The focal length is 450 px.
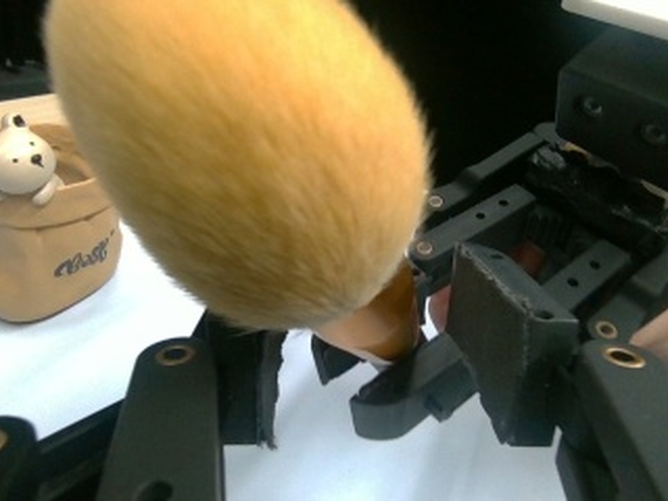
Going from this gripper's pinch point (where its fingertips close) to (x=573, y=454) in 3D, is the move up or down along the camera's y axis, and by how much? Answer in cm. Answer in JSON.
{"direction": "down", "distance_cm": 2.2}

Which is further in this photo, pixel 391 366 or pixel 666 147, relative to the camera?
pixel 666 147

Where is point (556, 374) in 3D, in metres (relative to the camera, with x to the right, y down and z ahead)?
(0.035, 0.019, 0.071)

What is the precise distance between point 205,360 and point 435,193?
0.371 ft

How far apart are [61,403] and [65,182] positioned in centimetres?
12.5

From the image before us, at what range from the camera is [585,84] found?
14.1cm

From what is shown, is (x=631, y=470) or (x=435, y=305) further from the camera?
(x=435, y=305)

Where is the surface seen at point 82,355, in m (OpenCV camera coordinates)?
(-0.128, 0.054, 0.228)

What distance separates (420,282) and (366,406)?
0.144 feet

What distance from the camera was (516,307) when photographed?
0.241 feet

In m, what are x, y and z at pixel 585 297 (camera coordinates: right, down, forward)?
(0.069, 0.013, 0.125)

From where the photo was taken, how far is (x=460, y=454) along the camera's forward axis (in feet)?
0.829

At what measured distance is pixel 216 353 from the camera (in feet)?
0.247

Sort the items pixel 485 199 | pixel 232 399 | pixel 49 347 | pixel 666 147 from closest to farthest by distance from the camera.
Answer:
pixel 232 399
pixel 666 147
pixel 485 199
pixel 49 347

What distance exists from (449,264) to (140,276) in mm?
210

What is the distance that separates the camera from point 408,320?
0.344 feet

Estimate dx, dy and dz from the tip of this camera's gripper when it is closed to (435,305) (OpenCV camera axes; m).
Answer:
(0.026, 0.012, 0.044)

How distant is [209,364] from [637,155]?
0.145 m

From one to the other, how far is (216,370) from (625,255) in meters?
0.126

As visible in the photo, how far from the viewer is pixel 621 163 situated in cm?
15.0

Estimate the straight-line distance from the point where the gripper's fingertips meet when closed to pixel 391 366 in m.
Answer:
0.022

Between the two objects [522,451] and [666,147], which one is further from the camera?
[522,451]

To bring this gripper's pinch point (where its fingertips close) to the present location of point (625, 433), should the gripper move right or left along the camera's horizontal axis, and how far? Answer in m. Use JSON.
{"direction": "right", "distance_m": 0.027}

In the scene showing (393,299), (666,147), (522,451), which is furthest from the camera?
(522,451)

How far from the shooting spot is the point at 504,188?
0.553ft

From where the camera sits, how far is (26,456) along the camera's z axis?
0.054 meters

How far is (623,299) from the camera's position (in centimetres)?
12.4
